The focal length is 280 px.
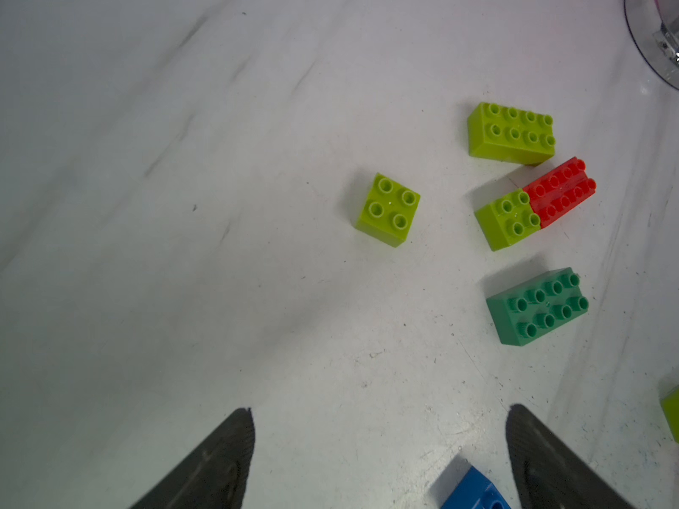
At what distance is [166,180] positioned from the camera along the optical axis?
17.0 centimetres

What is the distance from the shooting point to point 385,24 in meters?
0.212

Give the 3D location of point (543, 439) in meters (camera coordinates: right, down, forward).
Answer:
(0.054, 0.046, 0.069)

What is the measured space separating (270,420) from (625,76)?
1.364ft

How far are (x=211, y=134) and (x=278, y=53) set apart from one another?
6.9 centimetres

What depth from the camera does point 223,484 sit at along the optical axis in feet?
0.277

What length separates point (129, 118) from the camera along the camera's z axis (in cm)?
17.3

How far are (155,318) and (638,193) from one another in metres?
0.382

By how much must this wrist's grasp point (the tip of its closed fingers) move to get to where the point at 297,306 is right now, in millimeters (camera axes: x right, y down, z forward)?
(-35, -23, 75)

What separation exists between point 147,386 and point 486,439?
0.195 meters

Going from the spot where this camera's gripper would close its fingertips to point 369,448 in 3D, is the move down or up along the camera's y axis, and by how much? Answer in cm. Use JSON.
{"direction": "down", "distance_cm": 5.3}

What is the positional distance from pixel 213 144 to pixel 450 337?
7.23 inches

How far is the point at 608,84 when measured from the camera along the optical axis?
0.245 meters

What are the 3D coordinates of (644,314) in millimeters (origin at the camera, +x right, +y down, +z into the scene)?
(255, 47, 210)

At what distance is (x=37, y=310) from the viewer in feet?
0.498

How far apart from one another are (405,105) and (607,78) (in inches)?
8.66

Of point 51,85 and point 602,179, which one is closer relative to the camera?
point 51,85

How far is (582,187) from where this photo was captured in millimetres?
197

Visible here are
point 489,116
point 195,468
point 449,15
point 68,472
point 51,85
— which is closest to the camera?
point 195,468

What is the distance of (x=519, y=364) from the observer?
18.5cm

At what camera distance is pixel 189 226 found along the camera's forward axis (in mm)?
168

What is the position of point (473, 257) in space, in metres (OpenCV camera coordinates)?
(0.096, 0.002, 0.193)

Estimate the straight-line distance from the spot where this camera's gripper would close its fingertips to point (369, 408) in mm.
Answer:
79

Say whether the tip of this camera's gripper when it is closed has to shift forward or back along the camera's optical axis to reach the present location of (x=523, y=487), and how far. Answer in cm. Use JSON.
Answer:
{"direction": "back", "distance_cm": 1.9}

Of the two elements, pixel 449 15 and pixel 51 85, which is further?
pixel 449 15

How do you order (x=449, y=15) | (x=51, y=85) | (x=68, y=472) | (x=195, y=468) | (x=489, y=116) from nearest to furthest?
(x=195, y=468), (x=68, y=472), (x=51, y=85), (x=489, y=116), (x=449, y=15)

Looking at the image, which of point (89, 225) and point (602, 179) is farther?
point (602, 179)
